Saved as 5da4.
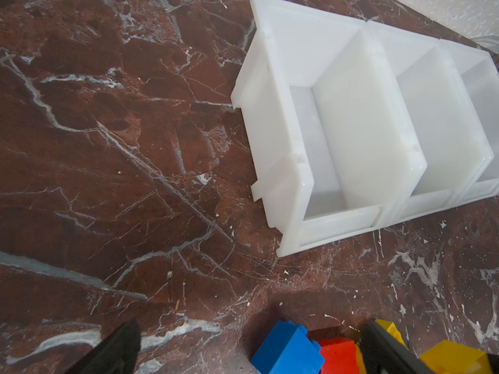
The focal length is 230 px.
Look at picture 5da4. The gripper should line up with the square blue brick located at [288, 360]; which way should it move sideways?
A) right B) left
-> A
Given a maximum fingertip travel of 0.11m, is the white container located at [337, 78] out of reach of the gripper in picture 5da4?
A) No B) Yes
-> B
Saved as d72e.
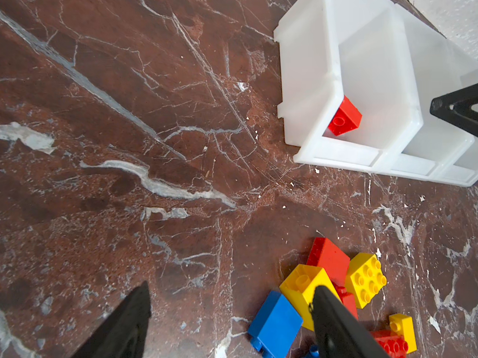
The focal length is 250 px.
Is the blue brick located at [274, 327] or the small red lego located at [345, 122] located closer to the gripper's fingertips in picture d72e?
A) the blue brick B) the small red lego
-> A
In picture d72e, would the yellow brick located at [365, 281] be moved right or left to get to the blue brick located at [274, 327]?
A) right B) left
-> B
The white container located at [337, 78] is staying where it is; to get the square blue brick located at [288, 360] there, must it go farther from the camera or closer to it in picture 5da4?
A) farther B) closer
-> A
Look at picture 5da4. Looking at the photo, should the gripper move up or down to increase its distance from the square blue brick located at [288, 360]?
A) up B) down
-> A
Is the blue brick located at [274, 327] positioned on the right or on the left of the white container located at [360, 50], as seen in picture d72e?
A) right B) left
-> B
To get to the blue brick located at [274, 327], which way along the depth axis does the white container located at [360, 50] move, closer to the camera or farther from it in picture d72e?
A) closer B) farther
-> A
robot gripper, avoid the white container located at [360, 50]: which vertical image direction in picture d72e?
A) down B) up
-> A
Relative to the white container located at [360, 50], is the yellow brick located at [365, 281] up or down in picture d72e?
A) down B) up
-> A
